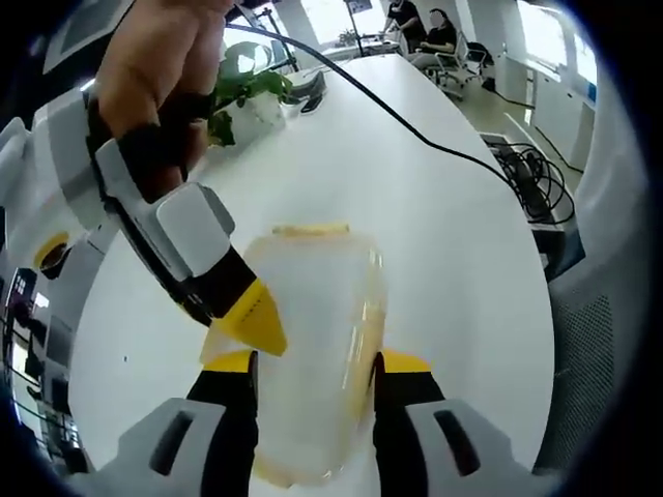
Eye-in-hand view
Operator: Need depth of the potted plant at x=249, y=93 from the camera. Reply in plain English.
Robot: The depth of the potted plant at x=249, y=93 is 406 mm.
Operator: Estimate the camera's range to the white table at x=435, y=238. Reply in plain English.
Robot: Seen from the camera, the white table at x=435, y=238 lies at a depth of 214 mm.
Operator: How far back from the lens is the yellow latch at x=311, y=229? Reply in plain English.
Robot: From the viewpoint of this photo, the yellow latch at x=311, y=229 is 275 mm away.
